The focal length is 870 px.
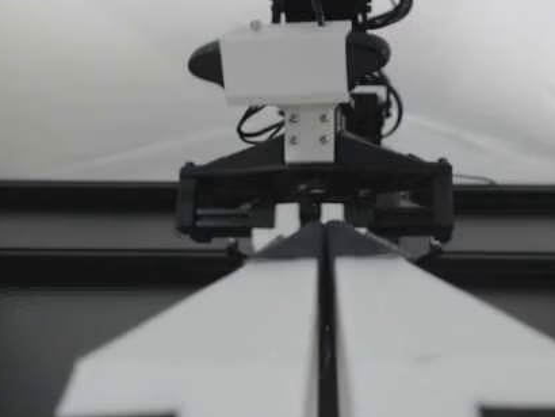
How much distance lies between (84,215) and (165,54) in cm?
20.1

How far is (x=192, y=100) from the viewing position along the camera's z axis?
99.7cm

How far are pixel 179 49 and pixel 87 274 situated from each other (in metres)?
0.294

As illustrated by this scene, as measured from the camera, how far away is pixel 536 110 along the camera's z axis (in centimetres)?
96.3

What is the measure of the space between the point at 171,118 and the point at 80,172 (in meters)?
0.127

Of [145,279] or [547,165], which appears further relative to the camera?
[547,165]

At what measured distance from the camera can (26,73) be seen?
3.237 ft

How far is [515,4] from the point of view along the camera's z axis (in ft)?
3.014

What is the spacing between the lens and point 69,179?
103.1 cm

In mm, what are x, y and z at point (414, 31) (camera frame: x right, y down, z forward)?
(150, -194, 938)

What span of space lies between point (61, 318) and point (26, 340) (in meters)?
0.037

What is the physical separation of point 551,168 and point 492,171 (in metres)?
0.069

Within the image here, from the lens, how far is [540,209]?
3.019 ft

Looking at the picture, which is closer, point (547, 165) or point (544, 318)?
point (544, 318)

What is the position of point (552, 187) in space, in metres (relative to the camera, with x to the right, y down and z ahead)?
(0.303, -0.023, 0.935)

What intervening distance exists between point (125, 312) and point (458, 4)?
0.482 m

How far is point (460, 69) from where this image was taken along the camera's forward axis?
0.953 meters

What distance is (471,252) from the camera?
0.794 m

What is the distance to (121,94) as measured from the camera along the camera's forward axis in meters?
0.995

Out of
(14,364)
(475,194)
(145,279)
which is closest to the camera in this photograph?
(14,364)

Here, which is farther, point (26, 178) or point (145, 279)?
point (26, 178)

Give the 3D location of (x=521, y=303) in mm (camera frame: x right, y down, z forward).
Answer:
(210, 83, 733)

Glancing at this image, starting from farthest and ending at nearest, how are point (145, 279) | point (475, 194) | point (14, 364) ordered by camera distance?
point (475, 194) → point (145, 279) → point (14, 364)
